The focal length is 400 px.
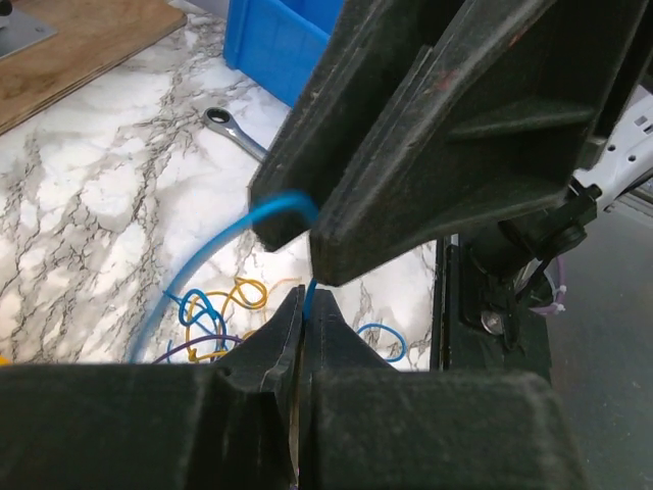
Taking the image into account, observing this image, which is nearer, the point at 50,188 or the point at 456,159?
the point at 456,159

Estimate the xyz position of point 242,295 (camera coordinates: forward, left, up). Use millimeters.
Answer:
(349, 76, -40)

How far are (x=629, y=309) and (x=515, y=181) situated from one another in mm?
571

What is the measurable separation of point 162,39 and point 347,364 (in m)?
0.581

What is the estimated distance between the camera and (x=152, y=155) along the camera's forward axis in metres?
0.404

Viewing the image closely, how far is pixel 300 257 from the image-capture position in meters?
0.396

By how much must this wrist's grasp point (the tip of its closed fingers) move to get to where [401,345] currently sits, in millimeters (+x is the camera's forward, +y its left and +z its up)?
(230, -75, -72)

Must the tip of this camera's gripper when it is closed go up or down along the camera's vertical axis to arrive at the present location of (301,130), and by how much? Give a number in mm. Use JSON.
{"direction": "up", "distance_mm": 46}

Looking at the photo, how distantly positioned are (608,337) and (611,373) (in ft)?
0.172

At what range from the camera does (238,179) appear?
1.403 ft

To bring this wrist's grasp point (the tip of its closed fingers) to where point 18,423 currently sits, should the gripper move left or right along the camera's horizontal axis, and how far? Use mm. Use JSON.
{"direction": "left", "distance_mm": 18}

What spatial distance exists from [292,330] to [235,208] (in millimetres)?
319

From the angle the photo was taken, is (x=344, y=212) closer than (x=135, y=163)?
Yes

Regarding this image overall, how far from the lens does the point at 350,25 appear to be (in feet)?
0.296

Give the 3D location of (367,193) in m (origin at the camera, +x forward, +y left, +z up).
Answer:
(0.071, -0.007, 0.010)

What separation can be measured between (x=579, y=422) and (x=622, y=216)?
46.2 centimetres

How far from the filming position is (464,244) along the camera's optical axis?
48.8cm

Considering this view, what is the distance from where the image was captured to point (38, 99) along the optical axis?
0.378m

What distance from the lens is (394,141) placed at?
72mm

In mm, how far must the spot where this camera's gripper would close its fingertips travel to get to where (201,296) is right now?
211

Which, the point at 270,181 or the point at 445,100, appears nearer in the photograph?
the point at 445,100

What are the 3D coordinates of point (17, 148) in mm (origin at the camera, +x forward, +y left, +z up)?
(354, 279, 91)

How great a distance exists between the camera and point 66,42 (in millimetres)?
437

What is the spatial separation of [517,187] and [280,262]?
29.6cm

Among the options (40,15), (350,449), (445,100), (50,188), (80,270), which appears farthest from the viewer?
(40,15)

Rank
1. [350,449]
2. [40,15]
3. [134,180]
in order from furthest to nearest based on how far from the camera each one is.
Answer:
[40,15] → [134,180] → [350,449]

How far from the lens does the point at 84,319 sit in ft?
0.959
